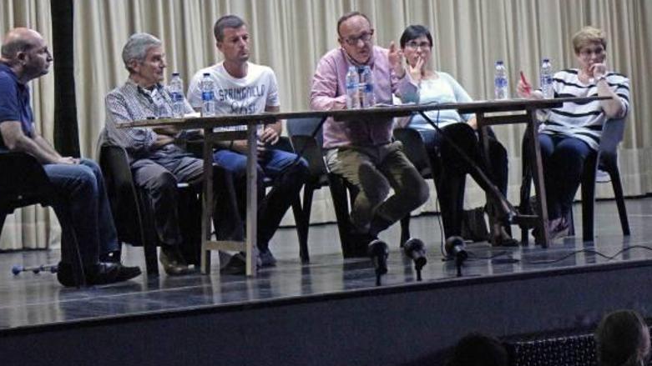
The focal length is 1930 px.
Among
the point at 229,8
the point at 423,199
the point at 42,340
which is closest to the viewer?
the point at 42,340

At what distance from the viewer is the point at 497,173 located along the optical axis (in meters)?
9.14

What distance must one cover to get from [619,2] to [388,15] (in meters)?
2.22

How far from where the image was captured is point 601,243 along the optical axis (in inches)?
312

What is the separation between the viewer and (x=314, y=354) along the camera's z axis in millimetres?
5772

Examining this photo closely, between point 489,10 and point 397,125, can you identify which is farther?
point 489,10

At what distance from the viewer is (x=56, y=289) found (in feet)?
23.8

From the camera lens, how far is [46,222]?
473 inches

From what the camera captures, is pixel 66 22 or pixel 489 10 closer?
pixel 66 22

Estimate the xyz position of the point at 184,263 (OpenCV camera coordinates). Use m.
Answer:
(-0.58, 0.33, 7.88)

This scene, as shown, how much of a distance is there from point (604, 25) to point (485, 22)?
3.65 ft

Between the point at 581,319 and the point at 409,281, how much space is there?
2.01 ft

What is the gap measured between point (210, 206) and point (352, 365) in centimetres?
196

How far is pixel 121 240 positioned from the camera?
8.14m

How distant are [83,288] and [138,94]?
1299 mm

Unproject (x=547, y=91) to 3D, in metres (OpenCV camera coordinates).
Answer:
(0.95, -0.39, 8.28)

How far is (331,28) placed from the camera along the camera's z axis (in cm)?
1336

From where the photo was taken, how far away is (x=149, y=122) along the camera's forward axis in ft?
24.0

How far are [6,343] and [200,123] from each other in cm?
208

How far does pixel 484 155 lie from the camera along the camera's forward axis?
8.75 meters

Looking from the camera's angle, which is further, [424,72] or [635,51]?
[635,51]

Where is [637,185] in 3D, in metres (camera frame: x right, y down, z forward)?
(2.39, 0.02, 14.86)

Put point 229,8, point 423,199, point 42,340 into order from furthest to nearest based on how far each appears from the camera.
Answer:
point 229,8
point 423,199
point 42,340
